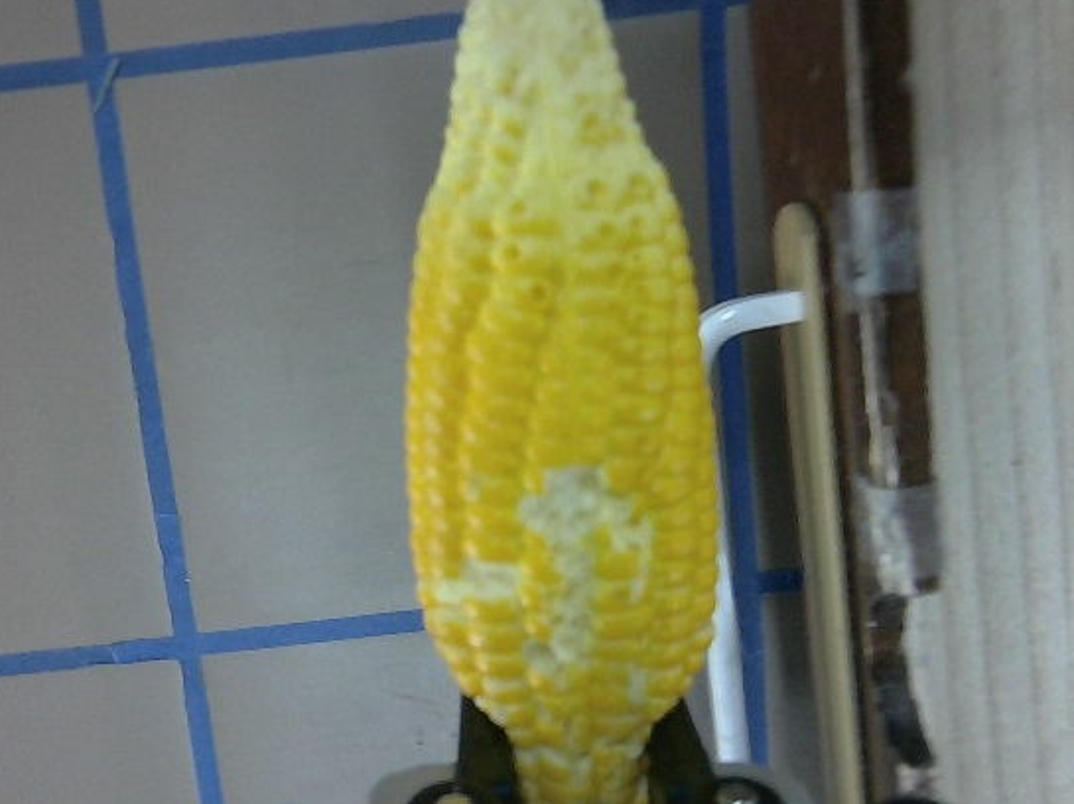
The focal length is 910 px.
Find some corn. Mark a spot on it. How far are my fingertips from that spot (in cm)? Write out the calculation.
Where the fingertips would meet: pixel (566, 727), depth ≈ 16.0 cm
Corn: pixel (558, 406), depth ≈ 11.8 cm
Ahead = object depth - fingertip depth = 11.8 - 16.0 = -4.2 cm
Right of the fingertips ≈ -0.4 cm
Down from the fingertips ≈ -5.7 cm
Distance = √(ahead² + right² + down²) = √((-4.2)² + (-0.4)² + (-5.7)²) = 7.1 cm
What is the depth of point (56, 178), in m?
0.370
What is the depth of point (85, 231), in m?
0.373
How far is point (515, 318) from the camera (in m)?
0.117
